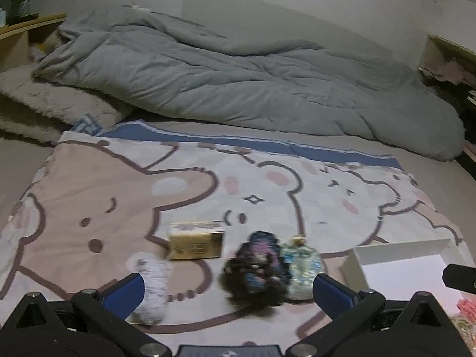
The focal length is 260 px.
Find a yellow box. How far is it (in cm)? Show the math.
Location: (191, 240)
Opposite edges: (169, 241), (222, 238)
Size in the image = √((222 - 169)² + (241 - 238)²) = 53 px
Physical size ≈ 7.1 cm
Depth = focal length · physical size / size in the image = 260 · 7.1 / 53 = 34.8 cm
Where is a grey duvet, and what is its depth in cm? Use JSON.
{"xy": [163, 64], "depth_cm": 60.6}
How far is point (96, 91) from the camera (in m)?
0.55
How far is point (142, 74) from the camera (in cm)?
55.3
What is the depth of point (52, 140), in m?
0.50
